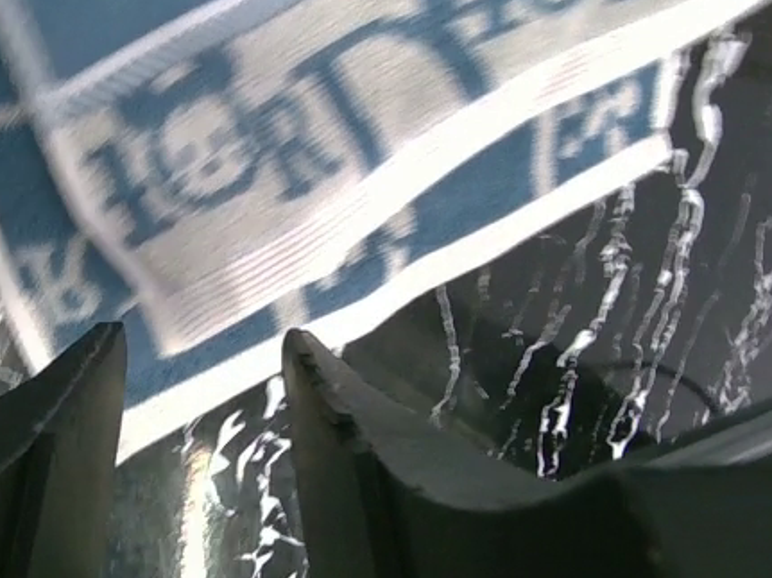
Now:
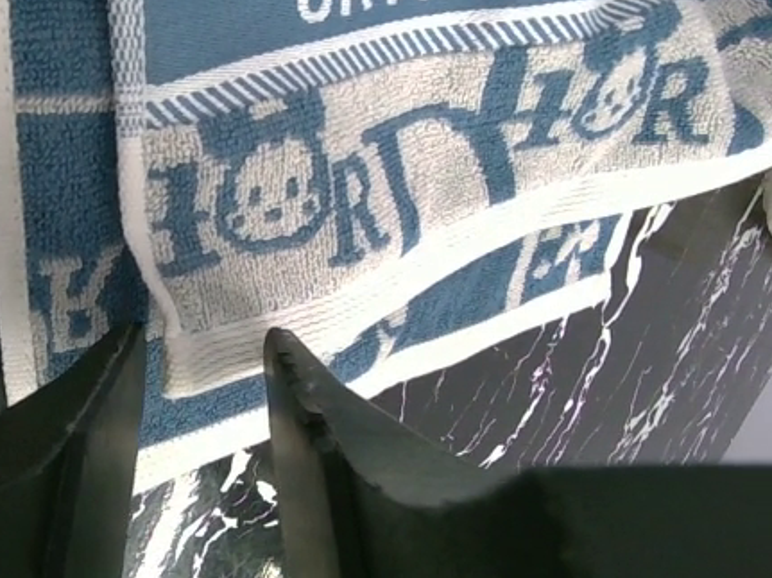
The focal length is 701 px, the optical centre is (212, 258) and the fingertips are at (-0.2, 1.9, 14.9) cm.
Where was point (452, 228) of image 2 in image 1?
[430, 133]
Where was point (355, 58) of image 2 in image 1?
[260, 5]
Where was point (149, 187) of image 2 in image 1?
[85, 172]
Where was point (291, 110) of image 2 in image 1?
[200, 68]
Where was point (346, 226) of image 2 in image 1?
[289, 162]
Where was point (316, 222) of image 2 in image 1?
[252, 165]
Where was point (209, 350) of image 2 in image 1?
[191, 306]
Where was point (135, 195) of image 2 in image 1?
[73, 184]
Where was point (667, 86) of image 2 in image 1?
out of view
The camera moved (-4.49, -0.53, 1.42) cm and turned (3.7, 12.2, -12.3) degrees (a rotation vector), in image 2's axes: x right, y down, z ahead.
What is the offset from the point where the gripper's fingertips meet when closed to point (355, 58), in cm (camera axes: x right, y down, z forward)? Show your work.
Match in image 1: (260, 5)
Lens distortion: small
Without the rotation = (260, 5) rotated by (-3.7, -12.2, 12.3) degrees = (159, 55)
Shift in x = 159 - 355 = -196 px
Pixels from centre = 159 - 212 = -53 px
Depth = (focal length * move right - pixels from centre * move ahead) / shift = (701 * (-4.49) - (-53) * 1.42) / (-196) = (-3147.49 - (-75.26)) / (-196) = -3072.23 / (-196) = 15.7 cm
Right of the camera = (x - centre x) * depth / focal length = (355 - 212) * 15.7 / 701 = 3.2 cm
Down from the camera = (y - centre y) * depth / focal length = (58 - 258) * 15.7 / 701 = -4.5 cm
From the fingertips = (right, down, depth) - fingertips = (3.2, -4.5, 15.7) - (-0.2, 1.9, 14.9) = (3.4, -6.4, 0.8) cm
Between the fingers? no
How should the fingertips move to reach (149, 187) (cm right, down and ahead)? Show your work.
Match in image 1: (85, 172)
Lens distortion: small
Without the rotation = (85, 172) rotated by (-3.7, -12.2, 12.3) degrees = (-57, 171)
Shift in x = -57 - 149 = -206 px
Pixels from centre = -57 - 212 = -269 px
Depth = (focal length * move right - pixels from centre * move ahead) / shift = (701 * (-4.49) - (-269) * 1.42) / (-206) = (-3147.49 - (-381.98)) / (-206) = -2765.51 / (-206) = 13.4 cm
Right of the camera = (x - centre x) * depth / focal length = (149 - 212) * 13.4 / 701 = -1.2 cm
Down from the camera = (y - centre y) * depth / focal length = (187 - 258) * 13.4 / 701 = -1.4 cm
From the fingertips = (right, down, depth) - fingertips = (-1.2, -1.4, 13.4) - (-0.2, 1.9, 14.9) = (-1.0, -3.3, -1.5) cm
Between the fingers? no
